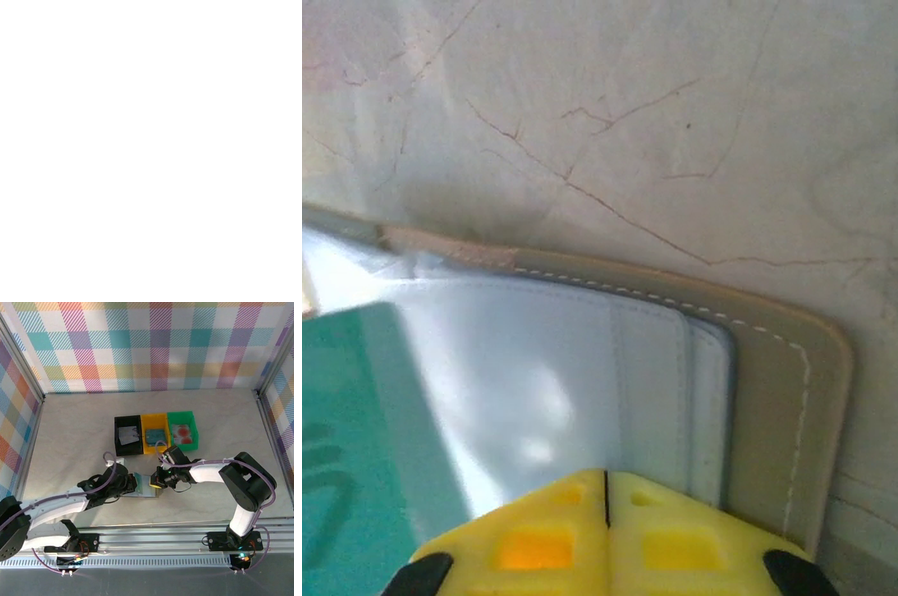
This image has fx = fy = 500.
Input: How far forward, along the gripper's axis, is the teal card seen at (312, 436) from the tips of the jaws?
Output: 1.4 centimetres
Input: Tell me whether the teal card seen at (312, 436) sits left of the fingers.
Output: yes
